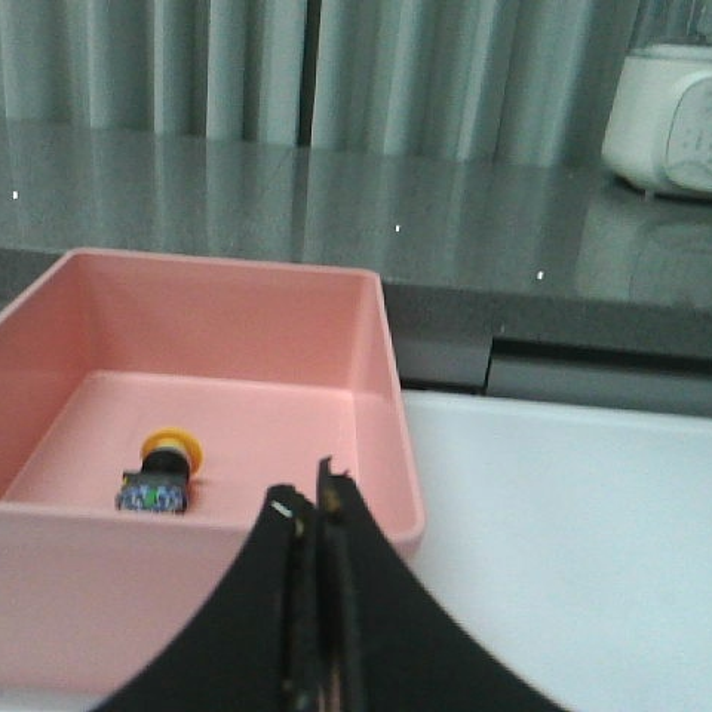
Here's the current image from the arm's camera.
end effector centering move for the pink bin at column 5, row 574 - 122 mm left / 122 mm down
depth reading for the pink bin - 296 mm
